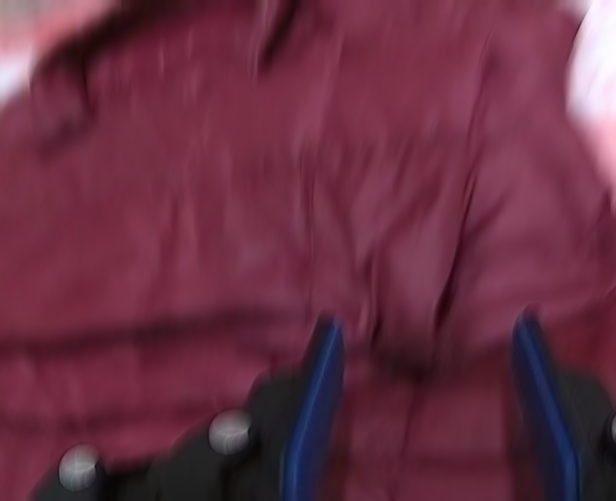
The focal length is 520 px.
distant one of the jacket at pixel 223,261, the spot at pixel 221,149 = The spot at pixel 221,149.
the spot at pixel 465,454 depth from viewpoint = 129 mm.
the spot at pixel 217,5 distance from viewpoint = 345 mm.
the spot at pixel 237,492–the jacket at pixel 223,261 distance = 139 mm.
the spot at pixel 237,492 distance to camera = 73 mm.
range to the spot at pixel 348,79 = 231 mm.
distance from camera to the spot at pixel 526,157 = 173 mm.
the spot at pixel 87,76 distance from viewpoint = 378 mm.
